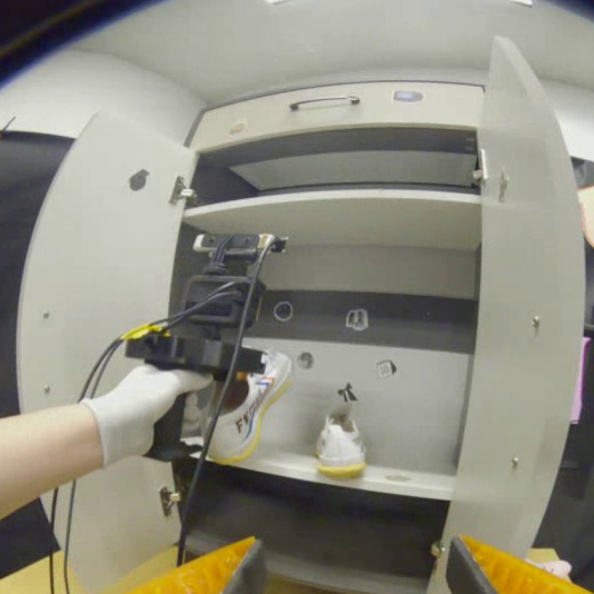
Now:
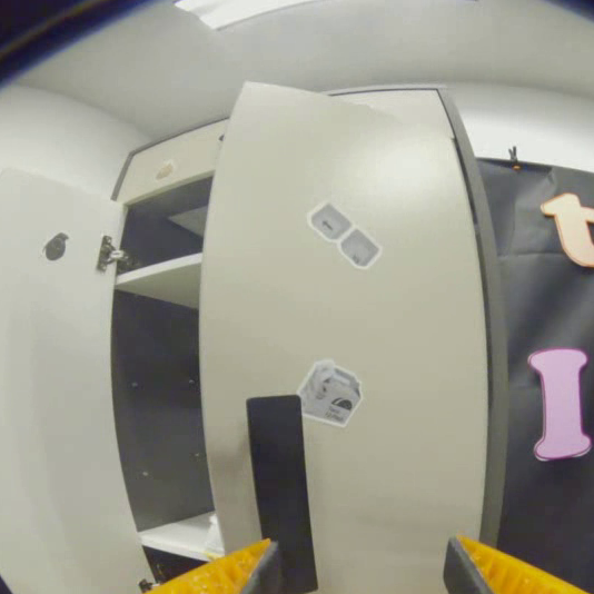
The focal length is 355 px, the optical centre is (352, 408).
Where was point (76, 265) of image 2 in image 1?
[153, 197]
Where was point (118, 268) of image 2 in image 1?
[186, 204]
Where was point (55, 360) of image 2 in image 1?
[125, 274]
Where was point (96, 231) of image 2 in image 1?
[172, 171]
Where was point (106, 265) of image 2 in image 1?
[177, 200]
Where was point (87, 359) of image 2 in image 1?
[151, 278]
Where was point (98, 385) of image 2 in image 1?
[157, 302]
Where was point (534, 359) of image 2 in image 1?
hidden
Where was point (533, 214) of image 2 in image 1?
hidden
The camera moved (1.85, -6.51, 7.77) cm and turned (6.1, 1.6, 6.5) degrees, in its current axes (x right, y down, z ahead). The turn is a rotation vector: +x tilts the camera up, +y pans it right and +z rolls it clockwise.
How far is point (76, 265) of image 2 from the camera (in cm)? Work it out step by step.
Same point in image 1: (153, 197)
Lens distortion: too large to triangulate
Estimated depth ≈ 32.3 cm
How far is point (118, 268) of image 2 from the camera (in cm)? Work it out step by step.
Same point in image 1: (186, 204)
Lens distortion: too large to triangulate
Estimated depth ≈ 40.9 cm
